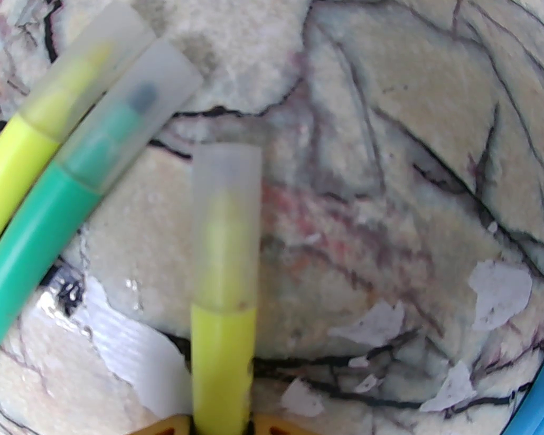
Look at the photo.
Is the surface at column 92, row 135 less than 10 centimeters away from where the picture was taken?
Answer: yes
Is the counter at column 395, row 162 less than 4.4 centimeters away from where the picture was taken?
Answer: no
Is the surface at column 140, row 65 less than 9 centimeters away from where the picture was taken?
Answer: yes
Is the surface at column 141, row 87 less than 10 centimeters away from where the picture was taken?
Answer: yes
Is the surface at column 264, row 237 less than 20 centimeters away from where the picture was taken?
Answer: yes
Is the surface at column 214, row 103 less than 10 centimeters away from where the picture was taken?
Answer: yes
